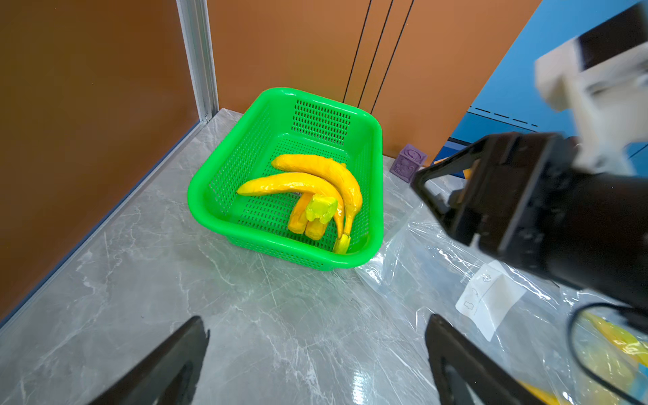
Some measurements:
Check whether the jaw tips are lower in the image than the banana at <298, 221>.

Yes.

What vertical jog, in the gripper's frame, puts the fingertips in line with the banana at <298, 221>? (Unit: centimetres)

It's 9.3 cm down.

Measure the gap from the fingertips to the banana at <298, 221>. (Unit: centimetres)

24.5 cm in a straight line.

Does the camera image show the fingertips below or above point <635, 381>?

The fingertips appear above point <635, 381> in the camera image.

